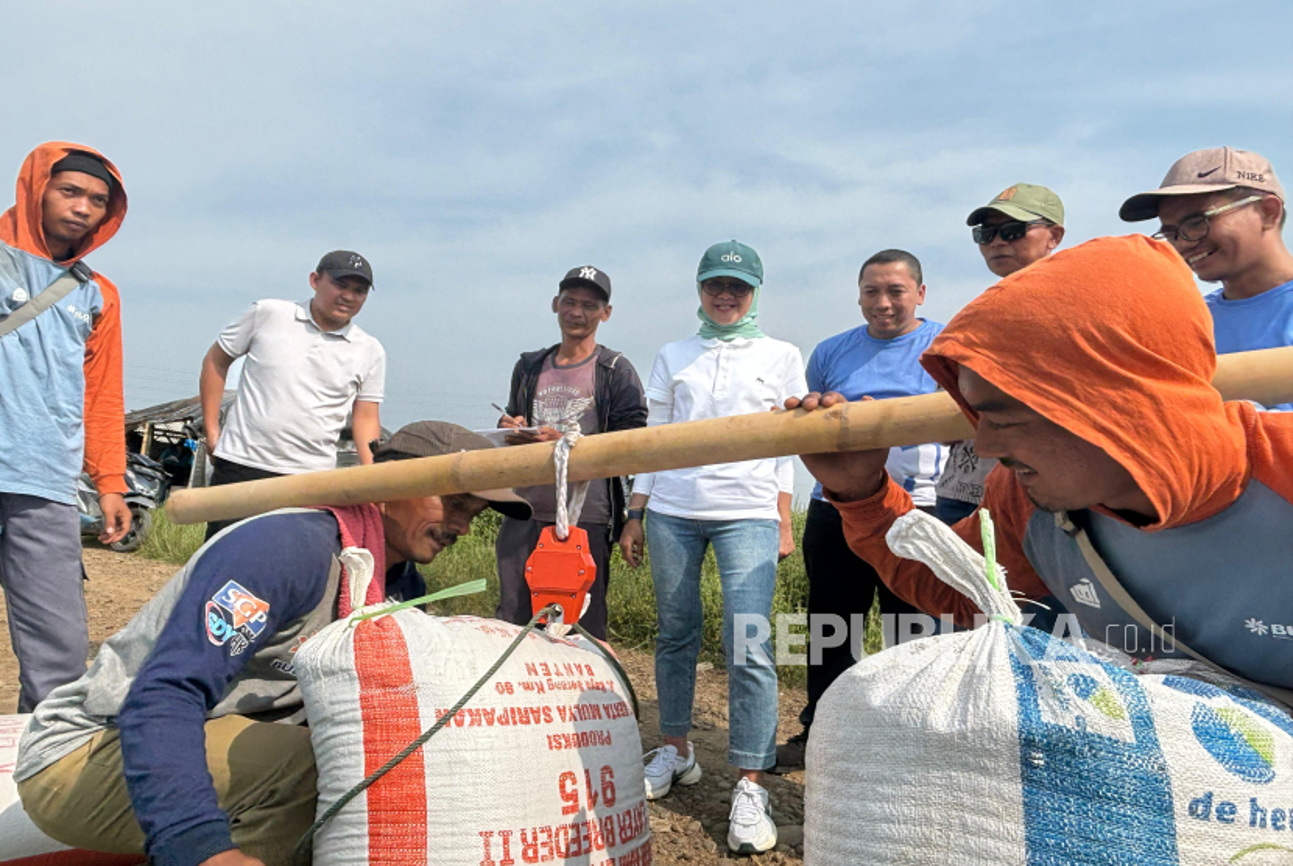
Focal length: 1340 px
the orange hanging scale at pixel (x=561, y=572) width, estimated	0.10 m.
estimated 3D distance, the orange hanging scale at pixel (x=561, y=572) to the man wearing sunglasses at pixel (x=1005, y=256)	1.68 m.
